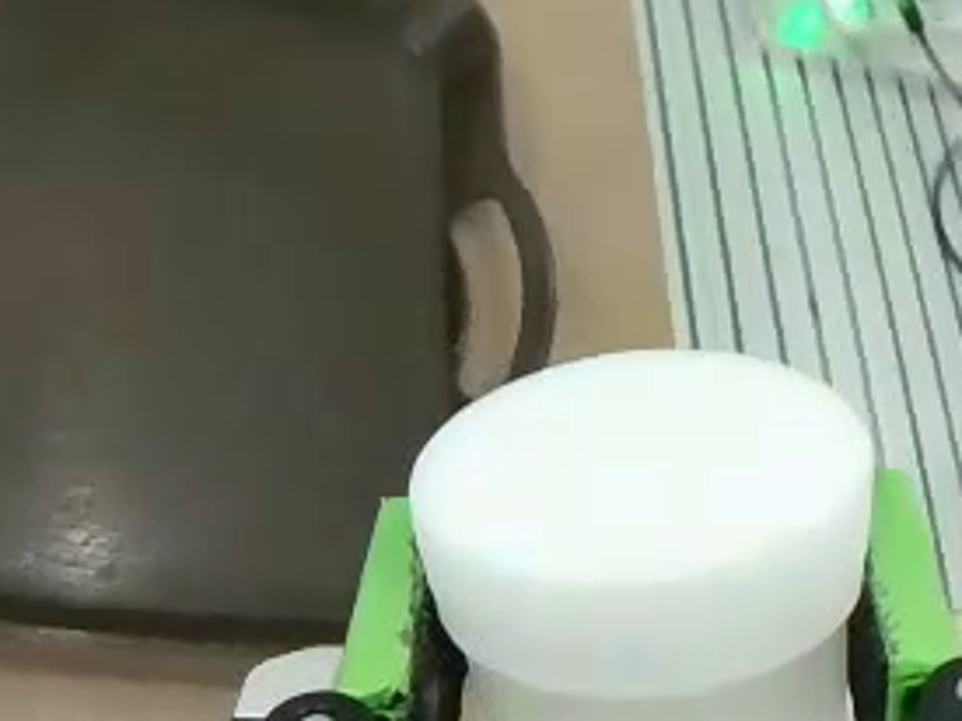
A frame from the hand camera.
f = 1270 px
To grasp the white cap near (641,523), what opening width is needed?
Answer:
About 4.6 centimetres
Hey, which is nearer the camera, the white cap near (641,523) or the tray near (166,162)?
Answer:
The white cap
